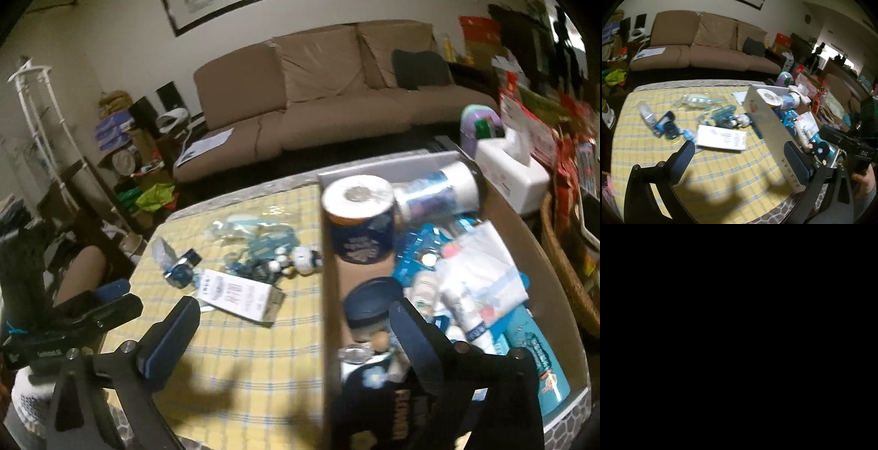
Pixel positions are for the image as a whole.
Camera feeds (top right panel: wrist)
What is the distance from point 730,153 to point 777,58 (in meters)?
1.625

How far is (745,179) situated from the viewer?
0.778ft

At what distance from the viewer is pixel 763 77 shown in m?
1.325

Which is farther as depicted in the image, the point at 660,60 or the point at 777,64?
the point at 777,64

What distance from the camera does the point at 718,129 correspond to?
0.271 meters

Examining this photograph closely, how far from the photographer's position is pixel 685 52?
807mm

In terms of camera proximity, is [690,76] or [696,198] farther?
[690,76]

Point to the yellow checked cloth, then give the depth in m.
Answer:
(723,172), 0.235 m

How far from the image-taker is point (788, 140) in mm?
256

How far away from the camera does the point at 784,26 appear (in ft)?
5.427

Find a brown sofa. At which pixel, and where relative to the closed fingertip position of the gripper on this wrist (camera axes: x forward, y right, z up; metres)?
(705,50), offset (0.830, -0.351, 0.687)

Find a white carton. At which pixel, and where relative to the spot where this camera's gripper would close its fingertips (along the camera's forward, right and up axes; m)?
(722, 138), offset (0.134, -0.043, -0.036)

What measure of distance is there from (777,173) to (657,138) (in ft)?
1.212

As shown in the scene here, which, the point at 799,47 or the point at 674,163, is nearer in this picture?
the point at 674,163

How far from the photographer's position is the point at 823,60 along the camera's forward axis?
2199 mm

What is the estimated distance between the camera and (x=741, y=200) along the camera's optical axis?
7.49 inches

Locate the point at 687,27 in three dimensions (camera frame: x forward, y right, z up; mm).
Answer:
(908, -648, 1056)

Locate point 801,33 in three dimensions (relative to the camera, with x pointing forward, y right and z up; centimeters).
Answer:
(191.1, 168.3, 210.4)

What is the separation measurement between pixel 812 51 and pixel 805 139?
3040mm

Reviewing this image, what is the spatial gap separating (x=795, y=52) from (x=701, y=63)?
2.146m
